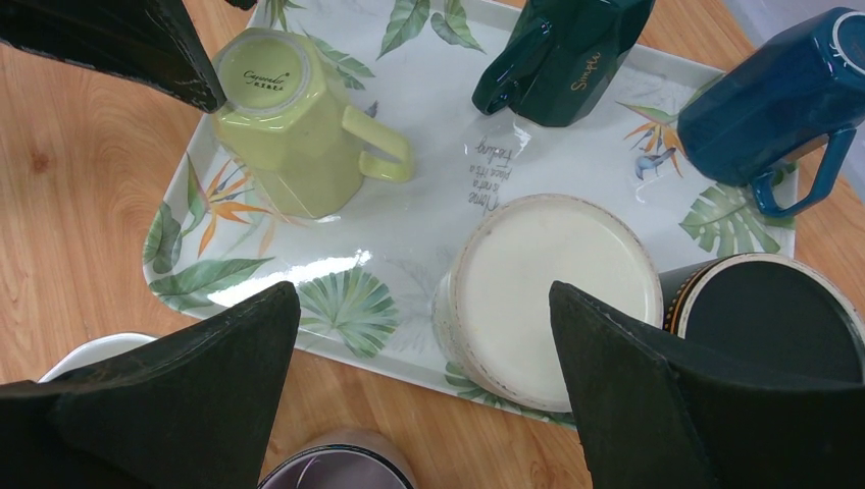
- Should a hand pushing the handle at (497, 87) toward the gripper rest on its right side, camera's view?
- Yes.
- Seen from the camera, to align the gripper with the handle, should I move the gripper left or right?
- Right.
